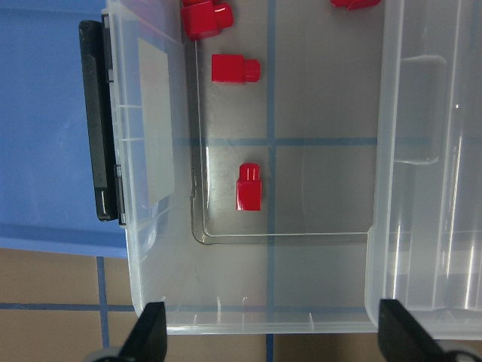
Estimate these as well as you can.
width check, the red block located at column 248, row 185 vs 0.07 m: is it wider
No.
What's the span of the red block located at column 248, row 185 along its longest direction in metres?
0.059
